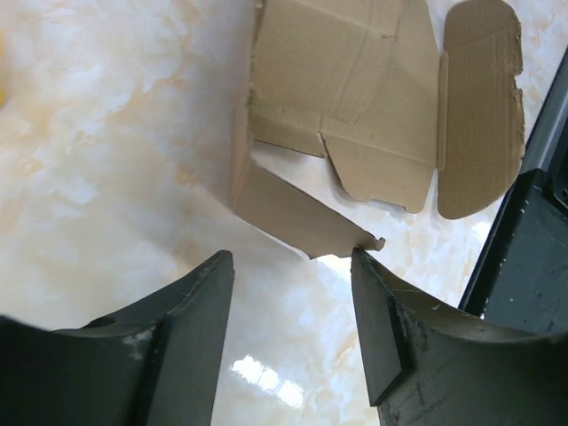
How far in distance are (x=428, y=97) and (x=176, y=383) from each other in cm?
27.6

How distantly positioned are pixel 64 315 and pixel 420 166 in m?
0.247

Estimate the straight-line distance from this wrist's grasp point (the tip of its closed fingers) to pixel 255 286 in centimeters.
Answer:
6.6

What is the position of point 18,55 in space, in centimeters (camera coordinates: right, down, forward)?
(-14.7, -8.6, 18.6)

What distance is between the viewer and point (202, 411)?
0.330ft

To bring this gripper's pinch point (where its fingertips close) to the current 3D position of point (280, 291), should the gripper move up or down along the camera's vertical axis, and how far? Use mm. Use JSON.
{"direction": "down", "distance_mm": 28}

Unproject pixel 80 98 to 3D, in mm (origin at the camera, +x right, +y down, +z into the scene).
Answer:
(-117, -65, 193)

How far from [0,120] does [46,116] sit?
2.0 cm

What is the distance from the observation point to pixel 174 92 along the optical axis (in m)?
0.211

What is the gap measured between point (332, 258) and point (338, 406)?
0.295 ft

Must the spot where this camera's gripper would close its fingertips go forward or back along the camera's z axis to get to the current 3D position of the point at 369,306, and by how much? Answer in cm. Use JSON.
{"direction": "back", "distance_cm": 3.7}

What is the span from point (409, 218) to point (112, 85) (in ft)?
0.700

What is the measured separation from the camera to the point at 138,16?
0.696ft

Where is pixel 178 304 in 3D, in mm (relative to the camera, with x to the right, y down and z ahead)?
(-28, 23, 87)

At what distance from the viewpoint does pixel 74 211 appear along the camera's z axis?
18.2 cm

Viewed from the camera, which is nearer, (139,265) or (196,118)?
(139,265)

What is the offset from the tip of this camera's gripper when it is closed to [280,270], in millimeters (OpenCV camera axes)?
(-6, 16, 65)

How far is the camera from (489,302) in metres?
0.263

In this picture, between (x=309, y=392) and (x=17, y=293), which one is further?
(x=309, y=392)

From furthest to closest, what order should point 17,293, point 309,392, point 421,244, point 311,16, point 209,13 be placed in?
point 421,244 > point 209,13 > point 309,392 > point 17,293 > point 311,16

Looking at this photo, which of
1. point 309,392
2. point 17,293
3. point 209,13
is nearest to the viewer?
point 17,293

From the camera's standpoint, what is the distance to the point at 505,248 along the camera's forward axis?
27.8 centimetres

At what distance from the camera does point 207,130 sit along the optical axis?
0.702 feet

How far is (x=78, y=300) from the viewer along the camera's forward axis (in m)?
0.175

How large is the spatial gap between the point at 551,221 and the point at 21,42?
1.325 ft

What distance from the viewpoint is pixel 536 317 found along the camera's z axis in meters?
0.273
